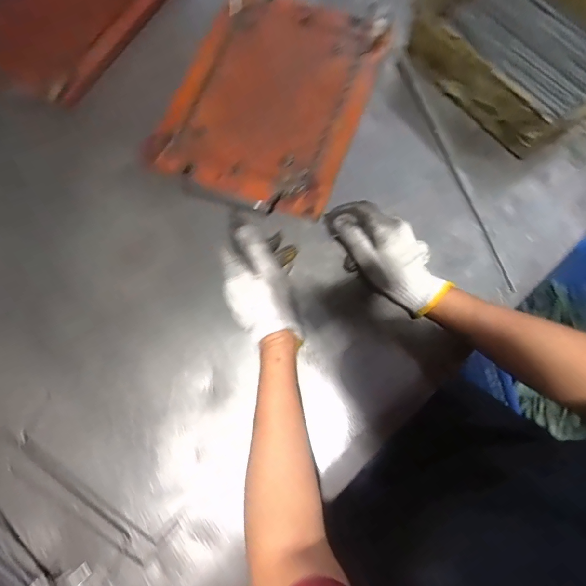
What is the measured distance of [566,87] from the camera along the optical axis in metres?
0.48

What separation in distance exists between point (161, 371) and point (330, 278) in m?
0.23

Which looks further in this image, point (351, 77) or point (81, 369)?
point (351, 77)

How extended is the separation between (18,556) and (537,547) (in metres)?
0.49

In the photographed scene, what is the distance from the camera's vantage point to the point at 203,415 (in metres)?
0.44

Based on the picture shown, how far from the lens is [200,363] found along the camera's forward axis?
0.45 meters

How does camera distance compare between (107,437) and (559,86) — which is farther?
(559,86)

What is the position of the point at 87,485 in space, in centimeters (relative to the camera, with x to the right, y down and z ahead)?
(-22.9, 21.7, 42.1)

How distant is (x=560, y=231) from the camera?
0.47 meters

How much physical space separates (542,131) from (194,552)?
0.61 metres

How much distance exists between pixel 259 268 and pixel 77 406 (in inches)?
10.72

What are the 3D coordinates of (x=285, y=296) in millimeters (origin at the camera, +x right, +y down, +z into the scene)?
(-8, 5, 411)

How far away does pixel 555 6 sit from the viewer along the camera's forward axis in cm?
50.7

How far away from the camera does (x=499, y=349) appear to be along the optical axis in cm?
38.6

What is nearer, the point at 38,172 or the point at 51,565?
the point at 51,565

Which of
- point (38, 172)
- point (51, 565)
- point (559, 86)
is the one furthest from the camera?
point (38, 172)

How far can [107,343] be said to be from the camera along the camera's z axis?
0.46m

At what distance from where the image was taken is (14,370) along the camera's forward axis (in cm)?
46.3

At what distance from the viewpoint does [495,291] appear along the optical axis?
0.46 m

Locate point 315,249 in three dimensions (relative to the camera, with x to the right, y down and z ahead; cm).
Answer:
(2.9, -5.2, 47.9)

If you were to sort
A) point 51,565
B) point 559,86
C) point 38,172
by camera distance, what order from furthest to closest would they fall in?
1. point 38,172
2. point 559,86
3. point 51,565

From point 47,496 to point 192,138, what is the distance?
1.502 feet

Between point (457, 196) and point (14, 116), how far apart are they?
61.6 cm
